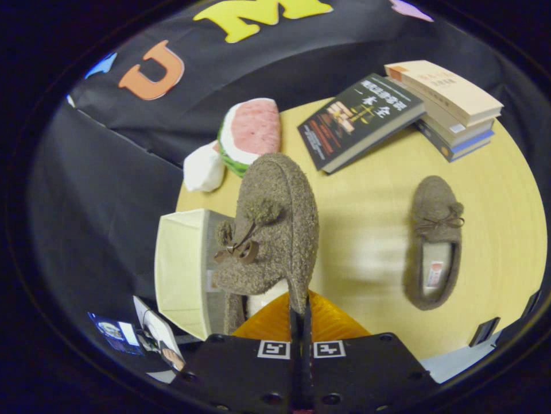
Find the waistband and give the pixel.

not in frame

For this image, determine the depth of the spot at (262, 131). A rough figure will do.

approximately 0.41 m

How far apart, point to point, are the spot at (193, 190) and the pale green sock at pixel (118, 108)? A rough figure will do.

pale green sock not found

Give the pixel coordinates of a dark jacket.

not in the image

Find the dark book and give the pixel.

(361, 121)

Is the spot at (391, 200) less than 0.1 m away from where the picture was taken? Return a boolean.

false

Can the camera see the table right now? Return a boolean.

true

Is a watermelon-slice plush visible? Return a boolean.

true

